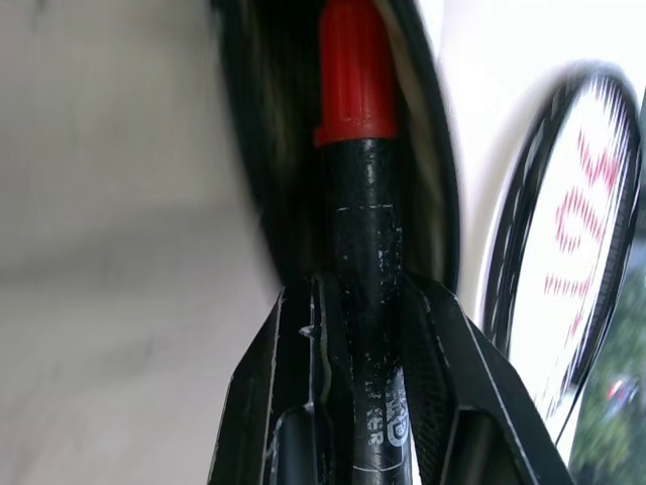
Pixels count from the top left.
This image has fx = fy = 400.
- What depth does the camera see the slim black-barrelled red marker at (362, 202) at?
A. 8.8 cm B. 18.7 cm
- A. 8.8 cm
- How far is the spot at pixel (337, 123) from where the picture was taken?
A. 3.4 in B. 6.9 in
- A. 3.4 in
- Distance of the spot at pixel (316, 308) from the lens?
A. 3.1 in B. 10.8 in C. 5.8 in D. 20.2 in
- A. 3.1 in
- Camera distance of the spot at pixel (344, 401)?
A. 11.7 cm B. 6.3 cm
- B. 6.3 cm
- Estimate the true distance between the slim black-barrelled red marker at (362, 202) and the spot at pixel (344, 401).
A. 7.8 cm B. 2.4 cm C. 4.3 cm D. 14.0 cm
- C. 4.3 cm
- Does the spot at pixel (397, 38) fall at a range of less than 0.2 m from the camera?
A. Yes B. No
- A. Yes
